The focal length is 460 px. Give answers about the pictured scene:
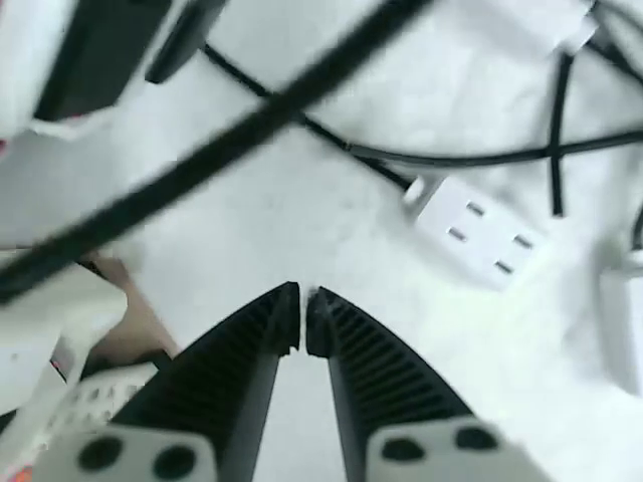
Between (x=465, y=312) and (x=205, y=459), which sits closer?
(x=205, y=459)

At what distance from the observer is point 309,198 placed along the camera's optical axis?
0.675ft

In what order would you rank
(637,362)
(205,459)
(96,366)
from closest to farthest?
(205,459), (637,362), (96,366)

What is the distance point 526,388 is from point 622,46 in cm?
15.1

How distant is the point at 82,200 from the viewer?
0.715ft

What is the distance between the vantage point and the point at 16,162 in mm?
223

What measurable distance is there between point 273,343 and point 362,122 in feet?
0.405

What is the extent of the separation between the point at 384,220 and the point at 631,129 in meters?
0.110

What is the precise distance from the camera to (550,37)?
197 millimetres

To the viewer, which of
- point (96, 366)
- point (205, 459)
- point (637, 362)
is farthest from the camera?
point (96, 366)

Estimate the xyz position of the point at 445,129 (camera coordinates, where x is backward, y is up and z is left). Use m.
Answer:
(-0.200, 0.046, -0.057)

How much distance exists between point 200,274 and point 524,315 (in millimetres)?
145

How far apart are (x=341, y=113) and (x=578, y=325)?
0.136 metres

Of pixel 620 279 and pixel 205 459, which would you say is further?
pixel 620 279

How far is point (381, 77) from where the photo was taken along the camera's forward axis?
20.4 centimetres

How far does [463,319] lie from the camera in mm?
198

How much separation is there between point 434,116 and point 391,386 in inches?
5.53

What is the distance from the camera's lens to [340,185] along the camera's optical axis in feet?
0.671

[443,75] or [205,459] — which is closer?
[205,459]

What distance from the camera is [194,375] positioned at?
0.095m

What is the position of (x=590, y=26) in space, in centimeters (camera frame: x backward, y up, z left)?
(-19.5, 8.9, -11.7)

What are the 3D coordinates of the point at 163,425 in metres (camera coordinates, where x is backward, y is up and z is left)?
(-0.081, -0.034, 0.027)

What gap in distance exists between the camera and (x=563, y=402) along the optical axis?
0.634ft
